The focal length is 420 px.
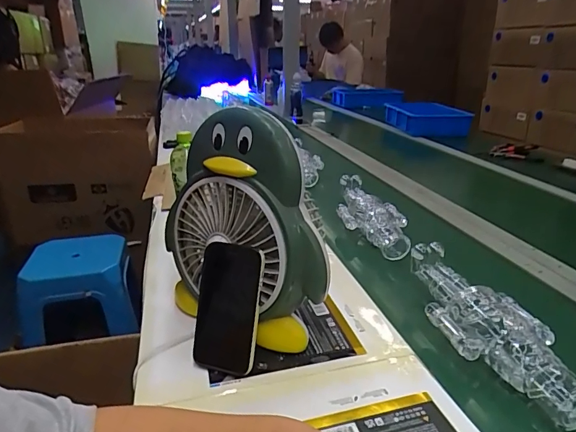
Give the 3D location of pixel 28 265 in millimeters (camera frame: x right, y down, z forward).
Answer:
(-785, 149, 1269)

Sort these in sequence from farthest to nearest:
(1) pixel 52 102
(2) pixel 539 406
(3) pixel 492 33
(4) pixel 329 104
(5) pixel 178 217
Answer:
(4) pixel 329 104 > (3) pixel 492 33 > (1) pixel 52 102 > (5) pixel 178 217 > (2) pixel 539 406

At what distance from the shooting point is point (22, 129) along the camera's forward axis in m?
1.666

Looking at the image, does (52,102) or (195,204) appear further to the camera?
(52,102)

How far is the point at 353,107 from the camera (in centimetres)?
244.1

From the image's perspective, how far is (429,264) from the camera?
0.653m

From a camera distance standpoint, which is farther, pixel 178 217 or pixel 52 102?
pixel 52 102

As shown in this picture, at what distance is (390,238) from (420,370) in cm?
30.4

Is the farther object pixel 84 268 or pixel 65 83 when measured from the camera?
pixel 65 83

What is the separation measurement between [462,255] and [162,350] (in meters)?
0.597

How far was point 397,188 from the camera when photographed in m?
1.184

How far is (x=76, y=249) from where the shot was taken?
1405 mm

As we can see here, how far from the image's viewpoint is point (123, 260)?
4.696ft

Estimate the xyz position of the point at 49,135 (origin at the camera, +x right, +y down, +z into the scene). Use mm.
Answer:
(-960, -324, 1694)

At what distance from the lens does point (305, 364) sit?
0.510 meters

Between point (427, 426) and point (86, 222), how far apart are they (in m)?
1.469

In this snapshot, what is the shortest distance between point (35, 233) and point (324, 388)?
144.3cm

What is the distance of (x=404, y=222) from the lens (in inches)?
32.94

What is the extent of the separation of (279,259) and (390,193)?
0.698 m

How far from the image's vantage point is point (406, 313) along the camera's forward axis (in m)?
0.673

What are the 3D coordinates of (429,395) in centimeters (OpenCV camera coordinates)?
(15.6, 19.8, 46.2)

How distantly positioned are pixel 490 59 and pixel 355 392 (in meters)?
2.277

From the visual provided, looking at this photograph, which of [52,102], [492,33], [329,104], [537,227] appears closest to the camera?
[537,227]
